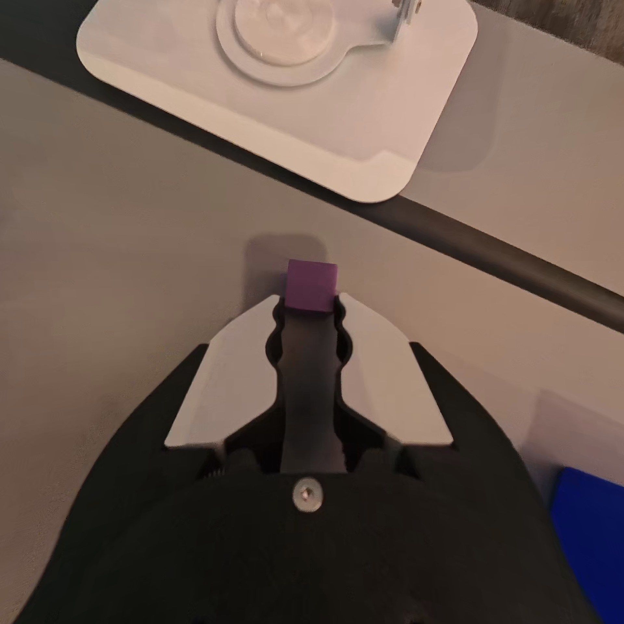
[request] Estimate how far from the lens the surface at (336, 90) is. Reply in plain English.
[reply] About 16.6 centimetres.
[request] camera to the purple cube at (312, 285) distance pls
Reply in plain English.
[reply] 12.8 centimetres.
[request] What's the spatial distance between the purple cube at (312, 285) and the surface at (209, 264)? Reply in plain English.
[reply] Straight line: 6.6 centimetres.
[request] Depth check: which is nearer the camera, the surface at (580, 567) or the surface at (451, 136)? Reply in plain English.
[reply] The surface at (580, 567), by the look of it.
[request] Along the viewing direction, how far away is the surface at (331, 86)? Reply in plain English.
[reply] 16.6 centimetres from the camera.
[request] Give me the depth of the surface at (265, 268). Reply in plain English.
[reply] It's 15.4 centimetres away.
